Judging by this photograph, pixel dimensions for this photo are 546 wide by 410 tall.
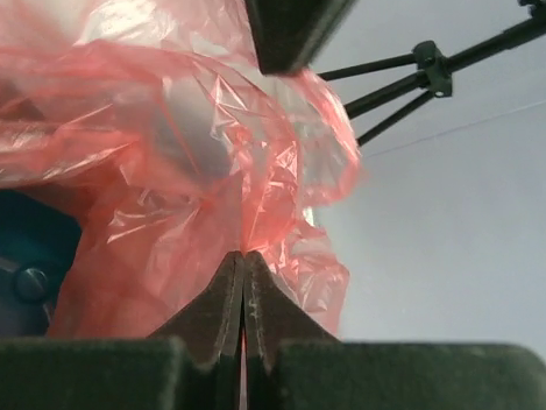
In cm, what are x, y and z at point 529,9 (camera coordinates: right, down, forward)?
(25.1, -19.1, 45.7)

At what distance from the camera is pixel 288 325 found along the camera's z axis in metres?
0.087

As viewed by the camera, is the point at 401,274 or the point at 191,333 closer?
the point at 191,333

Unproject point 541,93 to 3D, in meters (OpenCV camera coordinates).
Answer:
(0.358, -0.148, 0.623)

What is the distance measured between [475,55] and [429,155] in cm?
22.7

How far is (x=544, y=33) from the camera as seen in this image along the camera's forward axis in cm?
45.6

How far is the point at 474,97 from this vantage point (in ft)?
2.212

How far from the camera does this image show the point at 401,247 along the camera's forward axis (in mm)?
726

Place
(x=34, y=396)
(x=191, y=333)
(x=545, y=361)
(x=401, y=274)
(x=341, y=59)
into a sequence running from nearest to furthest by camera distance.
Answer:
(x=34, y=396) < (x=191, y=333) < (x=545, y=361) < (x=401, y=274) < (x=341, y=59)

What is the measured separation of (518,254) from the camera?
2.055 feet

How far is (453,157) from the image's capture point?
27.08 inches

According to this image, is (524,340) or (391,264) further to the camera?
(391,264)

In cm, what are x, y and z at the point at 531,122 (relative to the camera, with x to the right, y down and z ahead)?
(34.7, -11.1, 62.9)

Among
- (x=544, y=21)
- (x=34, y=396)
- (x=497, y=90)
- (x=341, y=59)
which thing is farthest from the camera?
(x=341, y=59)

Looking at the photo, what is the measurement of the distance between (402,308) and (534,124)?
32.0 centimetres

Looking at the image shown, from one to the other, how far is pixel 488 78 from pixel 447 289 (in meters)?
0.308

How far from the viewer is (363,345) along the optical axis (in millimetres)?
35

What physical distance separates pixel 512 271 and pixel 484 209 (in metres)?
0.092

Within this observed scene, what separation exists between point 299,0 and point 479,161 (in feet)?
1.968

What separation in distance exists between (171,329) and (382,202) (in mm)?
695

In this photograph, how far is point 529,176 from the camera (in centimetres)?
62.7

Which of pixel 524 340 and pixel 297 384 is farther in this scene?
pixel 524 340

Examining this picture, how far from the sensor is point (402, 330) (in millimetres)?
713
